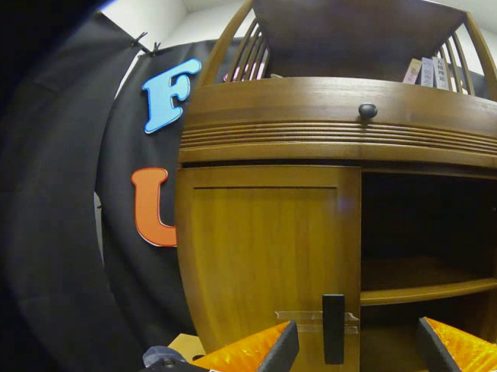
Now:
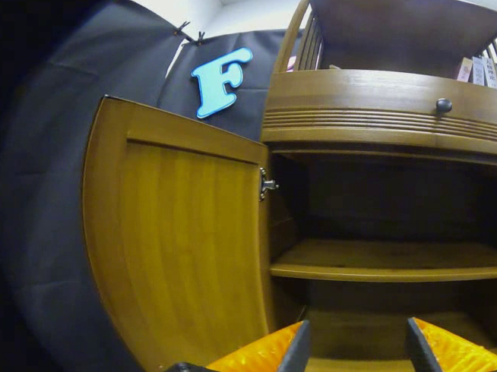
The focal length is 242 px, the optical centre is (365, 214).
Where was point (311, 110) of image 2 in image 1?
[230, 125]
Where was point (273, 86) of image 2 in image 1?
[196, 101]
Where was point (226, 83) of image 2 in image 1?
[173, 96]
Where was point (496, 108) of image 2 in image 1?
[438, 110]
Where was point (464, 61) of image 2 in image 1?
[413, 62]
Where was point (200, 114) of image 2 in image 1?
[147, 129]
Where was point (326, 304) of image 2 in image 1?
hidden
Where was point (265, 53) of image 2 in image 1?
hidden
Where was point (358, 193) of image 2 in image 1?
hidden
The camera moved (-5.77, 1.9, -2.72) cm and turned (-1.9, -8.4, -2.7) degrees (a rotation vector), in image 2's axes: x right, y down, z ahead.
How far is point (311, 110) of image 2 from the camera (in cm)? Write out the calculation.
Match in image 1: (230, 125)
Lens distortion: too large to triangulate
Estimated depth ≈ 31.1 cm
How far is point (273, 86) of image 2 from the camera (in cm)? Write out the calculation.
Match in image 1: (196, 101)
Lens distortion: too large to triangulate
Estimated depth ≈ 30.5 cm
